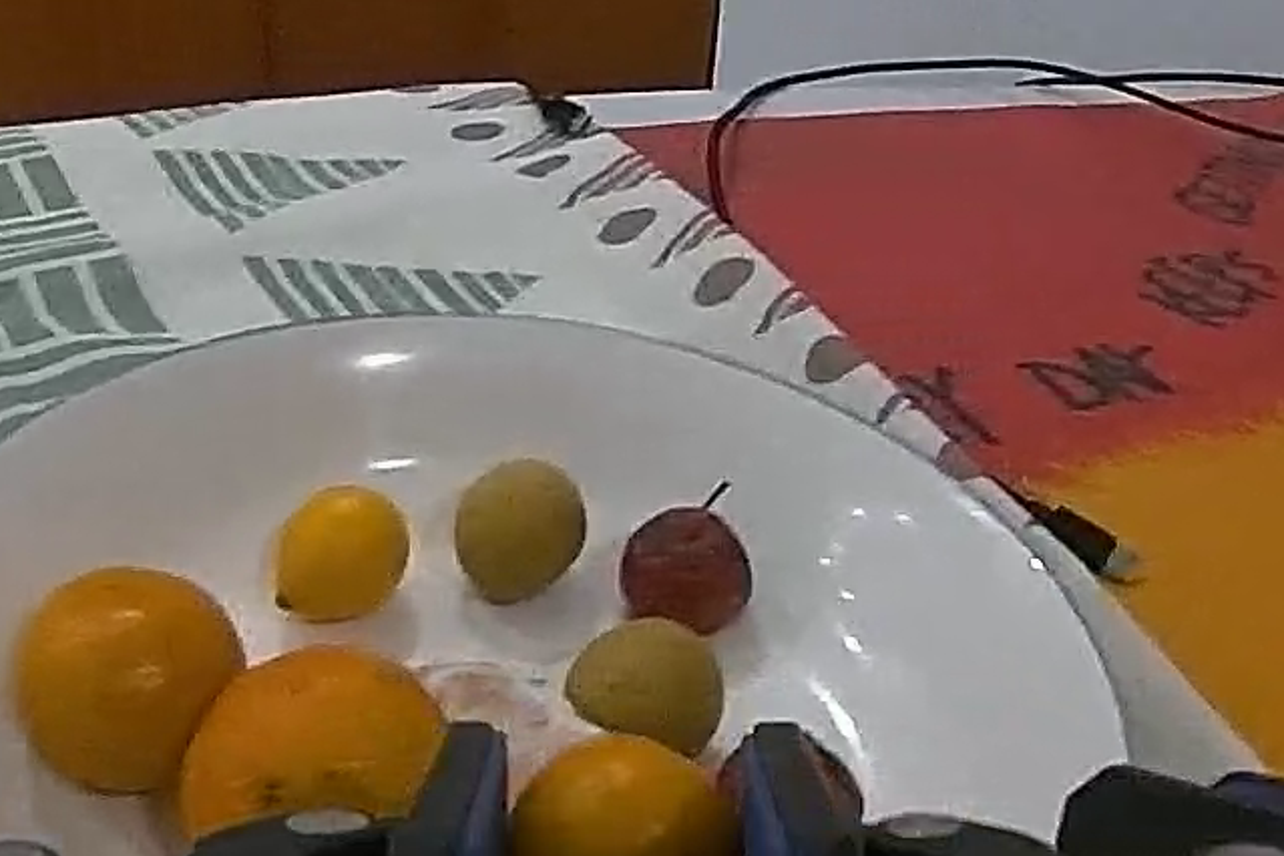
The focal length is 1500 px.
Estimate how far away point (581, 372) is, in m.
0.310
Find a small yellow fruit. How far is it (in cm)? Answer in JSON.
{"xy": [340, 549], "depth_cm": 27.1}
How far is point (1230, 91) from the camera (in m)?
0.695
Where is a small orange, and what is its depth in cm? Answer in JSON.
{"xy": [623, 838], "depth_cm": 12.6}
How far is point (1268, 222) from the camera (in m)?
0.556
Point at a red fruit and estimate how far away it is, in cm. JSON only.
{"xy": [688, 571], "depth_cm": 27.9}
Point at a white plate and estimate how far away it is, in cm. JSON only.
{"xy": [905, 549], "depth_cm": 28.3}
